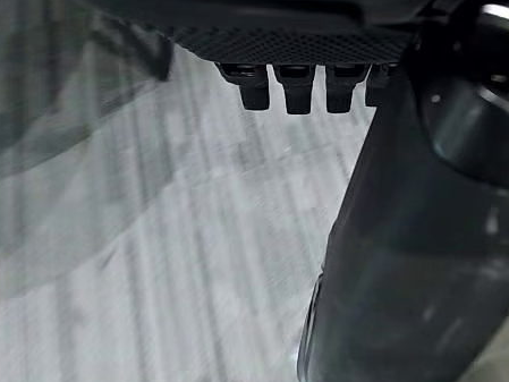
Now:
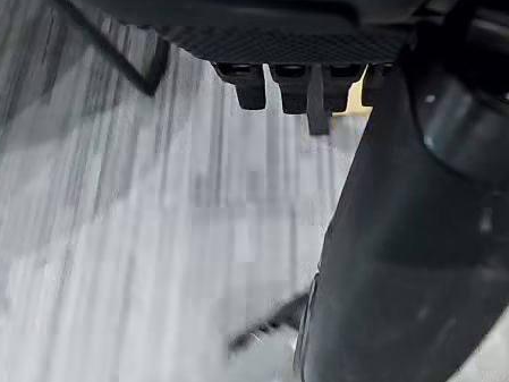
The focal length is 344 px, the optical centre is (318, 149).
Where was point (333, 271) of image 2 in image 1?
on the gripper
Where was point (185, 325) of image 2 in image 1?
[270, 279]
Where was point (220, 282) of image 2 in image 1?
[292, 232]
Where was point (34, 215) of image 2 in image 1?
[80, 221]
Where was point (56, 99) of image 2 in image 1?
[65, 105]
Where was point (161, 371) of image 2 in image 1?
[260, 326]
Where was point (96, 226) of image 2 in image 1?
[151, 213]
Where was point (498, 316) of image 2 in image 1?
on the gripper
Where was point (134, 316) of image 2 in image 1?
[217, 285]
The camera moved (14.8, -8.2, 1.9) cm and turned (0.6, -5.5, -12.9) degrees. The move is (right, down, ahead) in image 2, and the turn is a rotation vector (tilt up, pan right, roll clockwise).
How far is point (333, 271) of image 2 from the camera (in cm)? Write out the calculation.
Match in image 1: it moves with the camera, so can't triangulate
Depth by eye ~ 7.2 cm
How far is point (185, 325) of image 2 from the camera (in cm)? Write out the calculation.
Match in image 1: (270, 279)
Lens distortion: small
Without the rotation = (270, 279) rotated by (-0.6, 5.5, 12.9) degrees = (275, 271)
Disparity in x = 275 - 185 = 90 px
Pixels from centre = 275 - 318 = -43 px
Depth = (focal length * move right - pixels from centre * move ahead) / disparity = (344 * 14.8 - (-43) * 1.9) / 90 = (5091.2 - (-81.7)) / 90 = 5172.9 / 90 = 57.5 cm
